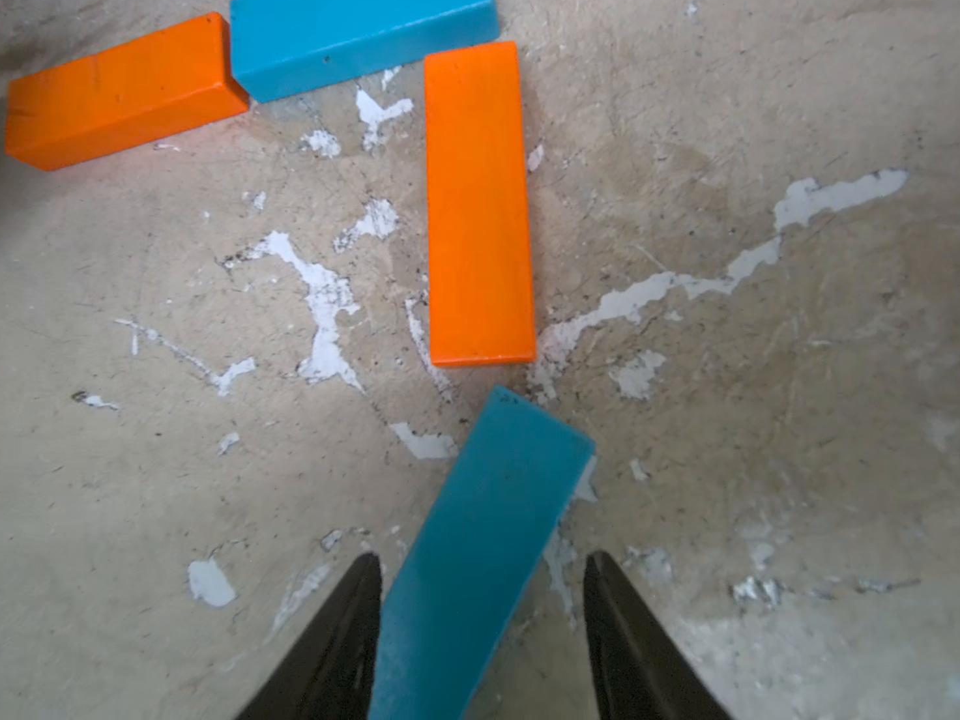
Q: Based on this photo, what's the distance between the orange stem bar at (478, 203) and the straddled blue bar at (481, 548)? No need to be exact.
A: About 9 centimetres.
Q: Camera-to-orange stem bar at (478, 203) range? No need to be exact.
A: About 12 centimetres.
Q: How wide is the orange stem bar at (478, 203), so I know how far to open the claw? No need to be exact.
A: About 3 centimetres.
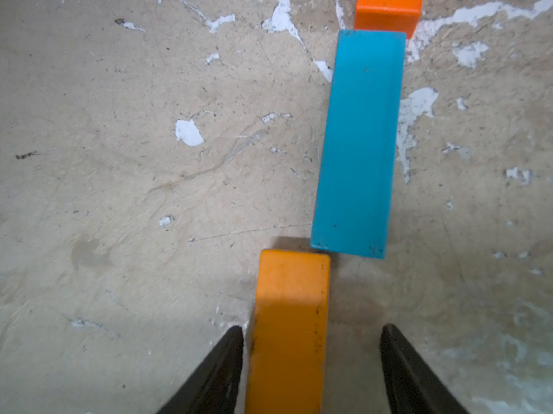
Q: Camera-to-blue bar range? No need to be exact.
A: About 9 centimetres.
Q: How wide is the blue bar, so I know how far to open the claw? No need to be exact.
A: About 3 centimetres.
